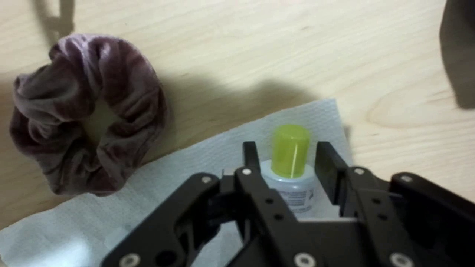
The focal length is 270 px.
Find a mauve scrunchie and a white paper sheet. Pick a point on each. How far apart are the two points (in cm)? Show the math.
Mauve scrunchie: at (74, 100), depth ≈ 14.2 cm
White paper sheet: at (156, 191), depth ≈ 19.9 cm
Gap in the image plane ≈ 6.4 cm
Depth gap = 19.9 − 14.2 = 5.7 cm
Distance = √(gap in the image plane² + depth gap²) = √(6.4² + 5.7²) = 8.6 cm
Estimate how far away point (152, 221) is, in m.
0.09
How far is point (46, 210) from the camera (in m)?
0.21
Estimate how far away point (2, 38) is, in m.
0.16
